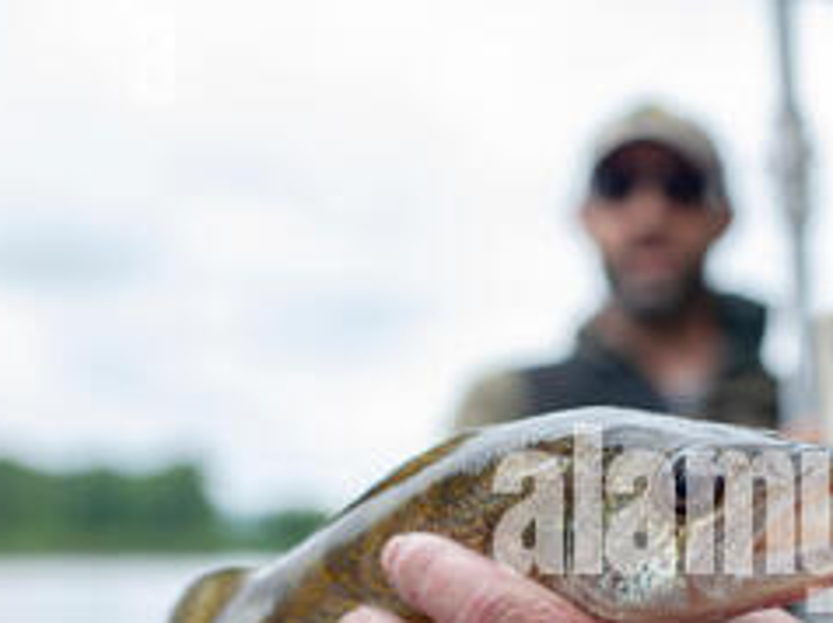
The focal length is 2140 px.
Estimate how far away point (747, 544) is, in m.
1.077
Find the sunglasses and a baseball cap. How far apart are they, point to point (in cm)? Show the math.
Sunglasses: pixel (635, 180), depth ≈ 274.2 cm
Baseball cap: pixel (666, 138), depth ≈ 270.5 cm
Difference across the image ≈ 6.2 cm
Depth difference = 274.2 - 270.5 = 3.7 cm
Straight-line distance = sqrt(difference across the image^2 + depth difference^2) = sqrt(6.2^2 + 3.7^2) = 7.2 cm
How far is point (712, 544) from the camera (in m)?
1.083
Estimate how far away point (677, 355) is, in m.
2.649
